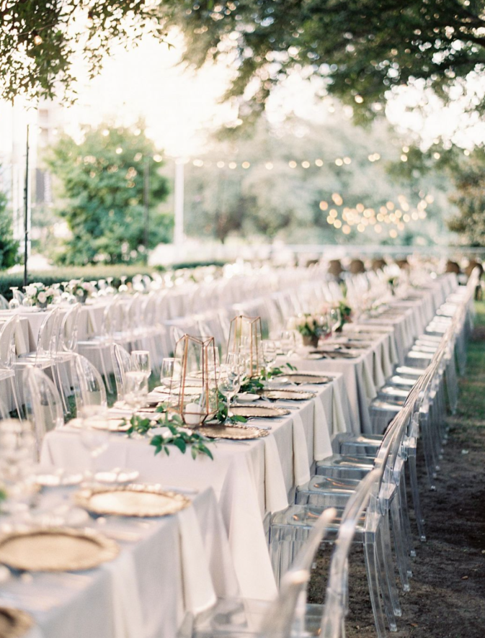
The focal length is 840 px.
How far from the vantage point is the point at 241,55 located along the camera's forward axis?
12.2 meters

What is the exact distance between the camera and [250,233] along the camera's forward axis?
3878 centimetres

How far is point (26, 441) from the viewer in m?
2.52

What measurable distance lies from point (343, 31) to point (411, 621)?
8.58 meters

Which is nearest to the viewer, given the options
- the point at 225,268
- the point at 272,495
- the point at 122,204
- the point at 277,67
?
the point at 272,495

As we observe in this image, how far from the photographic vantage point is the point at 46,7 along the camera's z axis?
7.50 metres

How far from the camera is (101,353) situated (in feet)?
28.3

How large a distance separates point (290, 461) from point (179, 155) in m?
14.8

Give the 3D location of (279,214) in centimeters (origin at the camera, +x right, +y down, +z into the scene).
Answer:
(164, -464, 3753)

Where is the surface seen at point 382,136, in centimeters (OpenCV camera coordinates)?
(612, -799, 3683)

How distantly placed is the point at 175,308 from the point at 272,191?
25.7 meters

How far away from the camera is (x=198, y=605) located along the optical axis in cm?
269

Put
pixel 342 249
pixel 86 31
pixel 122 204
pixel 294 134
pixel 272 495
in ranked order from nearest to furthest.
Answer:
pixel 272 495 < pixel 86 31 < pixel 122 204 < pixel 342 249 < pixel 294 134

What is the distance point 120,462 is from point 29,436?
80cm

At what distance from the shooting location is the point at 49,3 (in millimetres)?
7526

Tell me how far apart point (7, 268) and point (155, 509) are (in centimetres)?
1160

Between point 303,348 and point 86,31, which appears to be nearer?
point 303,348

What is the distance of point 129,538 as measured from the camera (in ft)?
7.78

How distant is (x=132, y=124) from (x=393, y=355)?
14328mm

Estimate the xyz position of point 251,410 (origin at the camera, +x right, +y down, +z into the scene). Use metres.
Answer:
(0.04, 0.45, 4.15)

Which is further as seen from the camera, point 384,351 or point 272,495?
point 384,351

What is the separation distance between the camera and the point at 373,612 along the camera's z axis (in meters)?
3.52

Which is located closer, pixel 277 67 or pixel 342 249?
pixel 277 67
